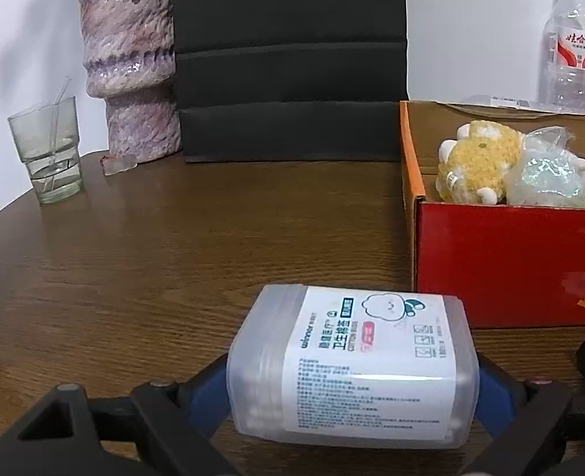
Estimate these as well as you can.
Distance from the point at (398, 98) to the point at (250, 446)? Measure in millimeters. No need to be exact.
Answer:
360 mm
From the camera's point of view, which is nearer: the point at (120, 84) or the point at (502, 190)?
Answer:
the point at (502, 190)
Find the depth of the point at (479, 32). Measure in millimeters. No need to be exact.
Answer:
461 mm
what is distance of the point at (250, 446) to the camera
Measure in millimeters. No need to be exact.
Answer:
160 mm
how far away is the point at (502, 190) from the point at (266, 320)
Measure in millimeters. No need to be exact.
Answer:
219 mm
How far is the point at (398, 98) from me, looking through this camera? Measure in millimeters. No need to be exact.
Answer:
412 mm
